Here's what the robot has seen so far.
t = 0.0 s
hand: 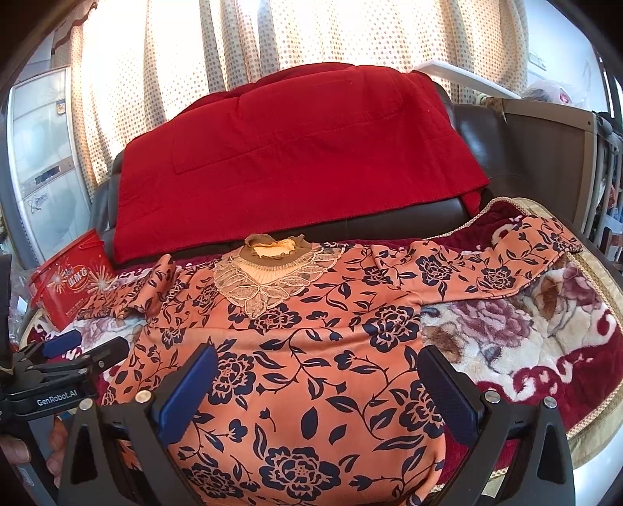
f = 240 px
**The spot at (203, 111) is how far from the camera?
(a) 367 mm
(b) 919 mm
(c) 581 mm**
(c)

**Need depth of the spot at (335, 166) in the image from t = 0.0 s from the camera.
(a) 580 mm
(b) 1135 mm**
(a)

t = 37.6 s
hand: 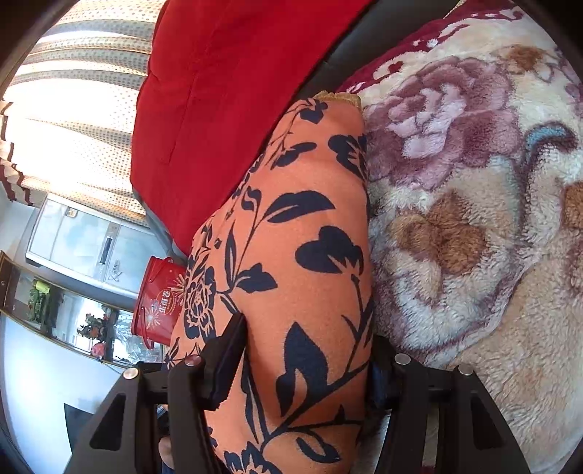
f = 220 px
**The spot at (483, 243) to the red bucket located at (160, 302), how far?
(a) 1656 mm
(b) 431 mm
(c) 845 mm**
(c)

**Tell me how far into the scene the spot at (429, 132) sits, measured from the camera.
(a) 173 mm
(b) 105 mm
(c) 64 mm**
(b)

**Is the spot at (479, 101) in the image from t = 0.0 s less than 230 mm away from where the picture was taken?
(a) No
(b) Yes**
(a)

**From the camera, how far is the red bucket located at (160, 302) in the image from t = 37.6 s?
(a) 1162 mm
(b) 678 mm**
(b)

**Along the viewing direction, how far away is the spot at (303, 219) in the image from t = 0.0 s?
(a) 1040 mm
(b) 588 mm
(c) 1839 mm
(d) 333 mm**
(b)

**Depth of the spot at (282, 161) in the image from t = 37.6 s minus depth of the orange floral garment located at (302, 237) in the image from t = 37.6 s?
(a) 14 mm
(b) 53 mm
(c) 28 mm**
(c)

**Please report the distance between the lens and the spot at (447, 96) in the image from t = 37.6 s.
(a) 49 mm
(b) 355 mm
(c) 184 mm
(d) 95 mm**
(d)

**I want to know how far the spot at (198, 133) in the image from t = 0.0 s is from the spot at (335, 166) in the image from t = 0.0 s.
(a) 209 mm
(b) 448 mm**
(b)

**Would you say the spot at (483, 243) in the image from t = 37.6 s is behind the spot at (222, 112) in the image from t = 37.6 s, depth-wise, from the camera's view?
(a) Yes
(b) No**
(b)

